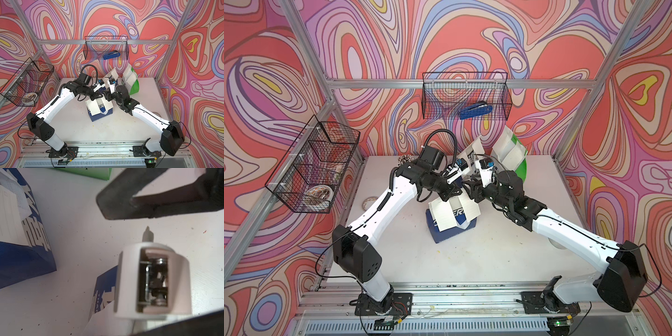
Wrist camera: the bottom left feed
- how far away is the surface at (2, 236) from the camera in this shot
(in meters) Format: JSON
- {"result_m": 0.20}
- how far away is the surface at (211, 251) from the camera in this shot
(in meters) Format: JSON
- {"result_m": 0.36}
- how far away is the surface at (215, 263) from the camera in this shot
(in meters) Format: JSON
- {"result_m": 0.35}
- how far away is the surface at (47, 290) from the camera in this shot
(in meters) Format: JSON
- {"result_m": 0.35}
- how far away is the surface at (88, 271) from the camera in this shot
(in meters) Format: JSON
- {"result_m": 0.35}
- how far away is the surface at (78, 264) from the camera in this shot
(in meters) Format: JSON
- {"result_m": 0.36}
